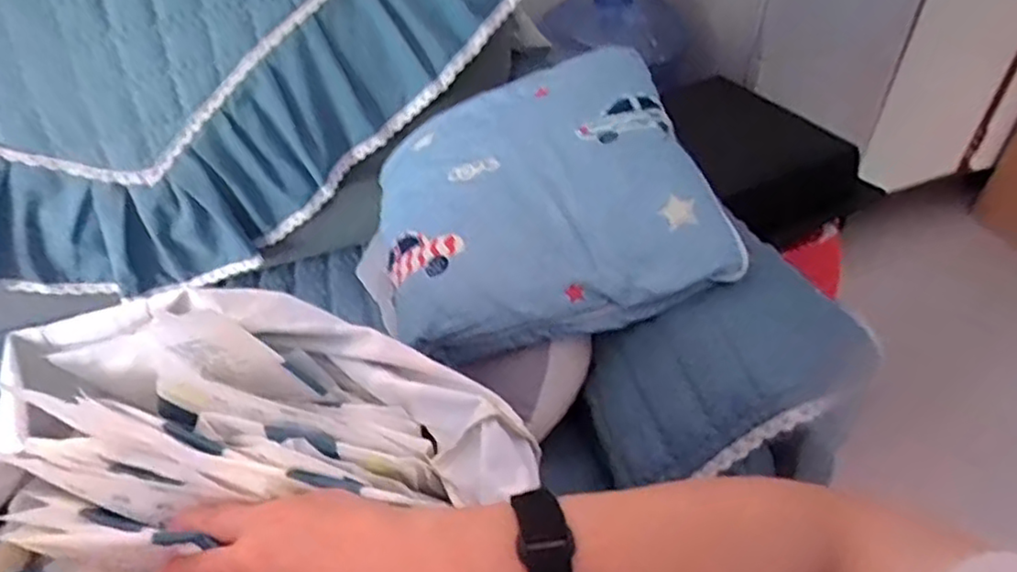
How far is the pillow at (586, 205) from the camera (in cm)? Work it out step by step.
Edge pixels: (382, 315), (708, 182)
Physical size ≈ 36.7 cm
Size in pixels = √((708 − 382)² + (315 − 182)²) = 352 px
Focal length ≈ 680 px
Depth = focal length × physical size ÷ size in pixels = 680 × 36.7 ÷ 352 = 70.9 cm
